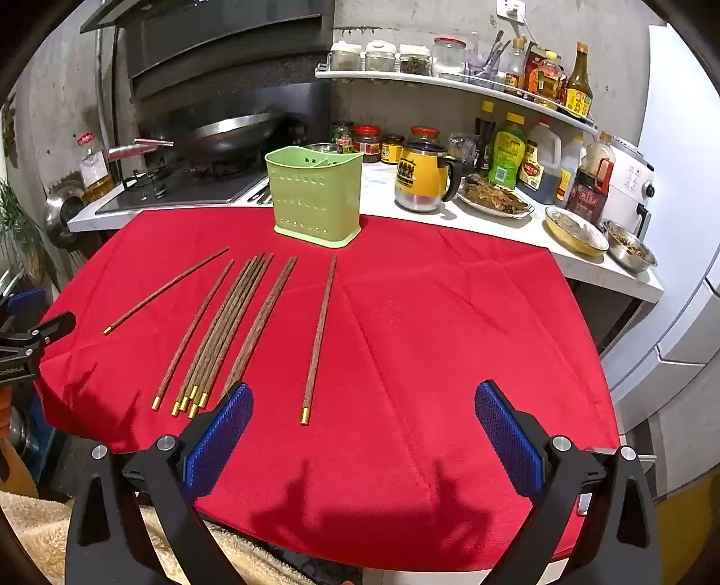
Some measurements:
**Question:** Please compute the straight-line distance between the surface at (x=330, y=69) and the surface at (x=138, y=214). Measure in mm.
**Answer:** ~649 mm.

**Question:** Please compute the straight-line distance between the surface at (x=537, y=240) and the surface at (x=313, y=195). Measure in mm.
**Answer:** ~455 mm.

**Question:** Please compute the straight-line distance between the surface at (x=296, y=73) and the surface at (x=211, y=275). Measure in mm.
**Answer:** ~725 mm.

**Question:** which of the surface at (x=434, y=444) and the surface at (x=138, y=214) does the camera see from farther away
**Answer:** The surface at (x=138, y=214).

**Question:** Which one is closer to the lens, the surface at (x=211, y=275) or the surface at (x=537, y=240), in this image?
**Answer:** The surface at (x=211, y=275).

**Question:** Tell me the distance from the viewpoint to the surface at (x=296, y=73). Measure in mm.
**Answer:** ~613 mm.

